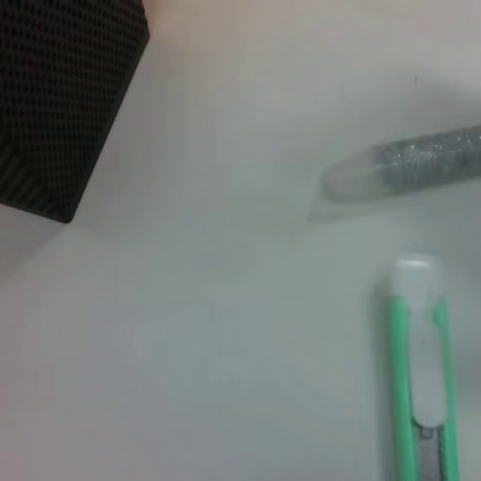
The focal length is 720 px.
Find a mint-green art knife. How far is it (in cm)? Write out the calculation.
Location: (419, 333)
Endpoints: (394, 412), (453, 409)
Apparent size = sqrt((453 - 394)**2 + (412 - 409)**2) = 59 px
True size ~ 1.7 cm
Depth = focal length * true size / apparent size = 720 * 1.7 / 59 = 20.7 cm
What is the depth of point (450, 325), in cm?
20.5
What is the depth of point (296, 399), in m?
0.199
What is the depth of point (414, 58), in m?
0.231
